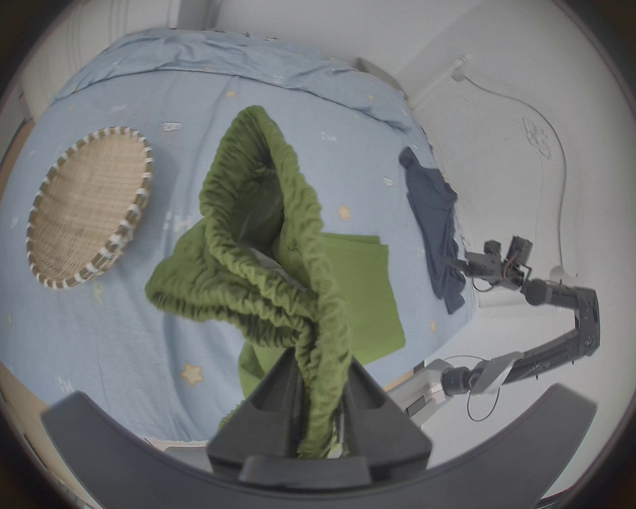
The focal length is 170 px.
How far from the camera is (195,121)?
0.904 feet

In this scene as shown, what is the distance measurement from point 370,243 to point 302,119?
393mm

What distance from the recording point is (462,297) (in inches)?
21.05

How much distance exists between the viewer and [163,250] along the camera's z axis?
21.5 centimetres

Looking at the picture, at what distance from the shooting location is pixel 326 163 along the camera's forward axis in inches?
16.00

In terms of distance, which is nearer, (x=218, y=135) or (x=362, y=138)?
(x=218, y=135)

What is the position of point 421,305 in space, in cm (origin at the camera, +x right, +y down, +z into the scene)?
(30.4, 14.9, 45.1)

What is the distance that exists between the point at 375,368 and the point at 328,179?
0.459 meters

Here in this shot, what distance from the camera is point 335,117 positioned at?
479mm

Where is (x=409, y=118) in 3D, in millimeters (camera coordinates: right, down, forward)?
(449, -665, 646)

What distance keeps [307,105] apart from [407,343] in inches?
29.68

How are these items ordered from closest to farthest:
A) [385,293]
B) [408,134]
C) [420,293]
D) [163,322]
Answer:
[163,322] < [385,293] < [420,293] < [408,134]

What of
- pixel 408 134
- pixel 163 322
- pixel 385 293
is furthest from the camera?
pixel 408 134

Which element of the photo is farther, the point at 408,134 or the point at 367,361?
the point at 408,134

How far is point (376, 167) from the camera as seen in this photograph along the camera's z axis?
49.8 cm

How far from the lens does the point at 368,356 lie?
307mm

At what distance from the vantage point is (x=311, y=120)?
16.76 inches

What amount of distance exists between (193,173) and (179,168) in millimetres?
32

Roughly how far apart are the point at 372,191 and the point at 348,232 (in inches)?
6.64

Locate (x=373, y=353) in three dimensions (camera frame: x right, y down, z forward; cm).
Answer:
(11.3, 20.2, 31.3)

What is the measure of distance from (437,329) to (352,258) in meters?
0.413

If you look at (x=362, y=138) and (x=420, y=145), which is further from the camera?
(x=420, y=145)

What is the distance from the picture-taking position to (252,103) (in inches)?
13.90
